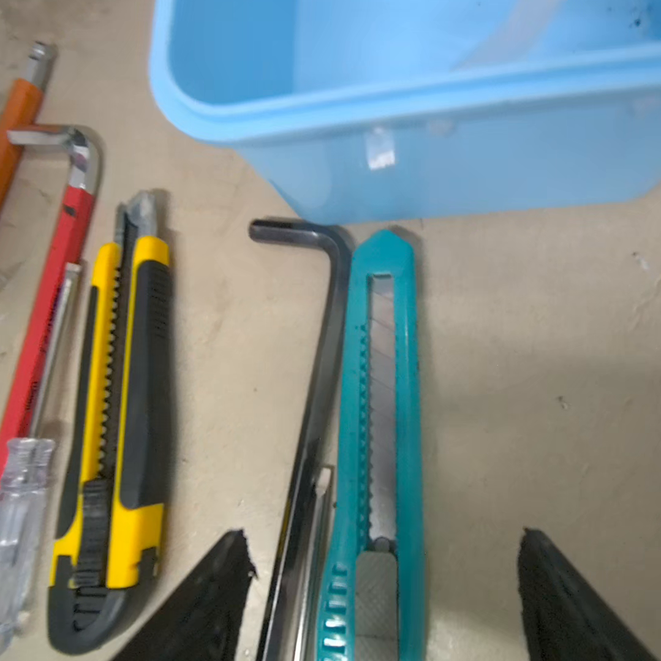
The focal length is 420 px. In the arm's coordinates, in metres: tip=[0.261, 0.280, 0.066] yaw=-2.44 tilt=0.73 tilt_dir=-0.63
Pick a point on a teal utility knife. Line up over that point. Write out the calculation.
Teal utility knife: at (372, 619)
Where the gripper would land: (405, 524)
Error right in the image: about -0.010 m
Error up in the image: about -0.026 m
Image right, in the arm's axes = (cos(yaw), sin(yaw)) = (cos(-2.44), sin(-2.44)) = (-0.764, -0.645)
Image up, in the arm's axes = (-sin(yaw), cos(yaw)) = (0.645, -0.764)
Move = error right * image right + error up * image up = -0.010 * (-0.764, -0.645) + (-0.026) * (0.645, -0.764) = (-0.009, 0.026) m
Goal = tip + move = (0.261, 0.280) + (-0.009, 0.026) = (0.252, 0.306) m
Length of the move = sqrt((-0.009)^2 + 0.026^2) = 0.028 m
Lined up already (within 0.02 m)? 0.028 >= 0.02, so no
